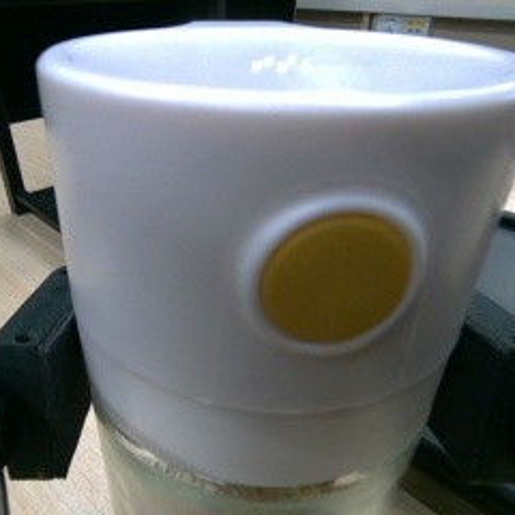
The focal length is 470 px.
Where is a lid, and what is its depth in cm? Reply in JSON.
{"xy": [286, 247], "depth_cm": 4.5}
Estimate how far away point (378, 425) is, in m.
0.06
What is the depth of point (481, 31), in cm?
125.0
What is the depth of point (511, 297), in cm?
26.1
